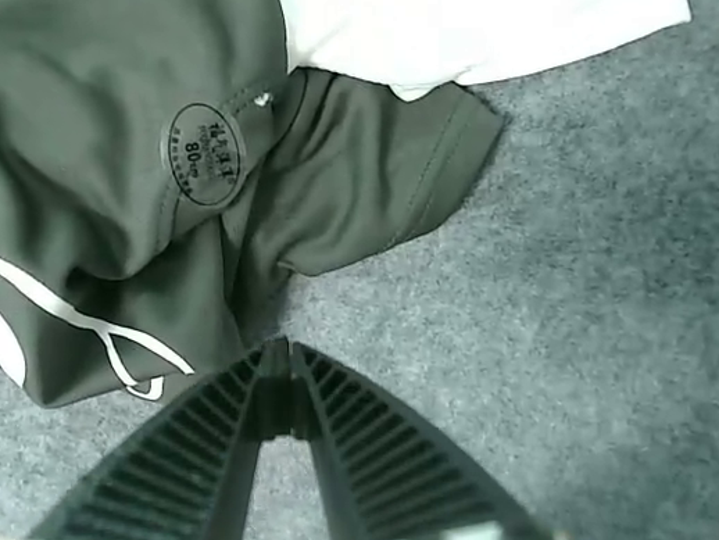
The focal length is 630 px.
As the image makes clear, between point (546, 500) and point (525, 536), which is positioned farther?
point (546, 500)

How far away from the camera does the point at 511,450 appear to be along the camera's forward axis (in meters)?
0.239

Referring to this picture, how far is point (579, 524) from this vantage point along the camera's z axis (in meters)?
0.238

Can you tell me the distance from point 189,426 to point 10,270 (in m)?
0.102

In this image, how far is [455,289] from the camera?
0.785 ft

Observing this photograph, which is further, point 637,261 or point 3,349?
point 637,261

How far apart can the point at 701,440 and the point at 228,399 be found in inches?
7.51

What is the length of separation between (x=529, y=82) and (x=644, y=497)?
0.156m

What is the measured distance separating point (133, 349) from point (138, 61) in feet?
0.291

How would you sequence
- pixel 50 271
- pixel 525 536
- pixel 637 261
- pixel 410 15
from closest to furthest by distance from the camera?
pixel 525 536
pixel 50 271
pixel 410 15
pixel 637 261

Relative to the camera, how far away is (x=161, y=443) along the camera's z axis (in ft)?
0.328

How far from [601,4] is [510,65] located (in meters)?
0.035

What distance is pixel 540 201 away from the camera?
0.234 meters

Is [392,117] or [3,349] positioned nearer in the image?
[3,349]

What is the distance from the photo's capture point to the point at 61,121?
0.593 feet

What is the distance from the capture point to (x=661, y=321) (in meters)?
0.231

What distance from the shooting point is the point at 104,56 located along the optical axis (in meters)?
0.181

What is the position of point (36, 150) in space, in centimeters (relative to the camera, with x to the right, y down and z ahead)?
(-9.6, -3.6, 18.2)

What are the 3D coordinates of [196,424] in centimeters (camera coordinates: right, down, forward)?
(-2.8, 2.6, 10.5)

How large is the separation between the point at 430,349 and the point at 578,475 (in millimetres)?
69

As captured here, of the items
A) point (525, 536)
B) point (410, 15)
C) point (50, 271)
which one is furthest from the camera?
point (410, 15)

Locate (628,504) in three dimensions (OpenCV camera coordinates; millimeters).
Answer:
(97, 85, 236)

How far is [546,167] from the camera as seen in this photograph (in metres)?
0.233
